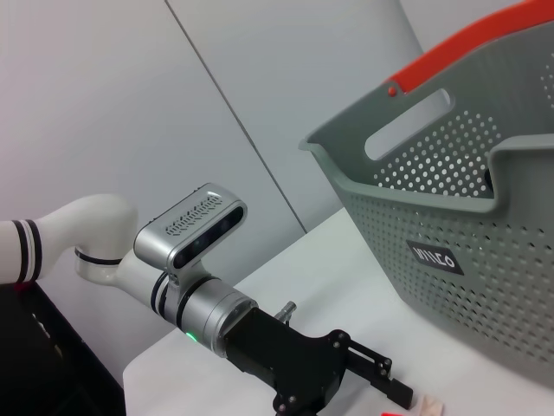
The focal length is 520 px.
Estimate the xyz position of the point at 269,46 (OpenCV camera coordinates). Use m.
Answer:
(-0.021, -0.267, 0.856)

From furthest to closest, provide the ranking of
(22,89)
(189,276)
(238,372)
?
(22,89), (238,372), (189,276)

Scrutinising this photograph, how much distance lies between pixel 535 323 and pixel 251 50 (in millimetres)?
663

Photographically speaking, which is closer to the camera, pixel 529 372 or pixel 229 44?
pixel 529 372

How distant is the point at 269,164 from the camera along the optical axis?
35.07 inches

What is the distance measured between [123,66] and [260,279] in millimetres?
382

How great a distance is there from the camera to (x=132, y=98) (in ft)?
2.643

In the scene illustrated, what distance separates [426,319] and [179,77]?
540mm

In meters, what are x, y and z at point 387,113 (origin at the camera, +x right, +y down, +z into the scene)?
(0.107, -0.099, 0.536)

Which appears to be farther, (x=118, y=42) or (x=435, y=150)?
(x=118, y=42)

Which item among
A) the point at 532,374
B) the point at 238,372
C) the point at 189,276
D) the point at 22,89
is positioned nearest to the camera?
the point at 532,374

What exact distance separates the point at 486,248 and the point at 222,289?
250mm

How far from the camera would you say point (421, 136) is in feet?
1.827

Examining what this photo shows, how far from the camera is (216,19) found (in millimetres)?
823

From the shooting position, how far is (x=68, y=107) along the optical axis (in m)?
0.780

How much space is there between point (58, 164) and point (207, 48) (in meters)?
0.287

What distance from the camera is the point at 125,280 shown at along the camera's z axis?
506 millimetres

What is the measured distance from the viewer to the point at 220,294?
0.466m

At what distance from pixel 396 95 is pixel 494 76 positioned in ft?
0.341

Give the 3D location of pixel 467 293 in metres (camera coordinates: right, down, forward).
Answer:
(0.124, 0.056, 0.355)

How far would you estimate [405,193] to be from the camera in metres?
0.341

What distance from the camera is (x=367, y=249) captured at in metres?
0.683

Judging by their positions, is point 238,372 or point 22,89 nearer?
point 238,372
